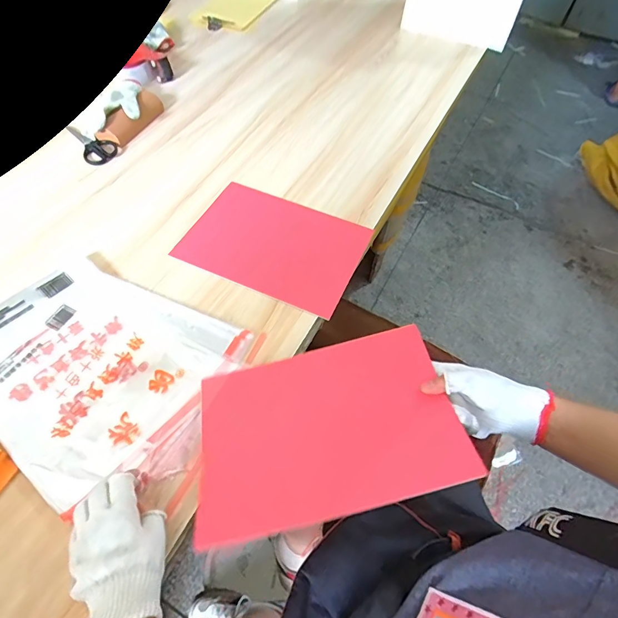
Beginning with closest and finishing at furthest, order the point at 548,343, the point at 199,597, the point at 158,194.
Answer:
the point at 158,194, the point at 199,597, the point at 548,343

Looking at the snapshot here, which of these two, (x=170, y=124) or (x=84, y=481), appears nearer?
(x=84, y=481)

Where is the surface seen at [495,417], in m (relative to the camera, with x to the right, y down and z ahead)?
(0.206, 0.120, 0.441)

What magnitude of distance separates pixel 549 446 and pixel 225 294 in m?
0.467

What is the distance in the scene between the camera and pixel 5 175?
77.4cm

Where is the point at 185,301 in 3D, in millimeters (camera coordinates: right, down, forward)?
(-191, -12, 615)

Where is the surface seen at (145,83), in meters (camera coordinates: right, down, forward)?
(-0.398, -0.552, 0.973)

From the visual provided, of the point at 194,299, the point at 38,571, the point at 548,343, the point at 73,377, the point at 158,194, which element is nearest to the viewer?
the point at 38,571

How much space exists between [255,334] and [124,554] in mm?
301

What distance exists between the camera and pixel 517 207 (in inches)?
81.37

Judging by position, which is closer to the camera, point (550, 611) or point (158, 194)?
point (550, 611)

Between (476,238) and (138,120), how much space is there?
5.093ft

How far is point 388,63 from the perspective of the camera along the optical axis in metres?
1.112

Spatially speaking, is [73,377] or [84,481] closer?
[84,481]

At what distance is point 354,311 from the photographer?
3.440 feet

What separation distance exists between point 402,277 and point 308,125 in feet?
3.100

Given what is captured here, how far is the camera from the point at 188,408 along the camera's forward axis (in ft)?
1.699

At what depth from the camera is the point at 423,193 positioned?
2.041 meters

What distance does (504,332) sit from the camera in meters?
1.555

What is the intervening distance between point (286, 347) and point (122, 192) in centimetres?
45.9

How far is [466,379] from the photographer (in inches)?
17.81

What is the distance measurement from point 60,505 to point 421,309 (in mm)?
1395

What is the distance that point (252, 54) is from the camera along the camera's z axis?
1.075m
